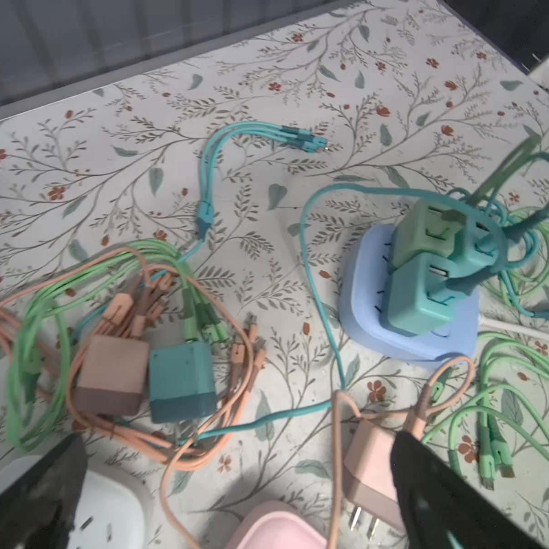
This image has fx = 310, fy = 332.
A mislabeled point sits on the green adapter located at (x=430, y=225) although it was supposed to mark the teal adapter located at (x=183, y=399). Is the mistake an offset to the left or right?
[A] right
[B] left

[A] right

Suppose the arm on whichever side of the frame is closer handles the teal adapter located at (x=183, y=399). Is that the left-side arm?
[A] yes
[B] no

[A] yes

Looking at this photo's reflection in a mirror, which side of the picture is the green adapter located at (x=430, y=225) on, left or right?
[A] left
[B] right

[A] left

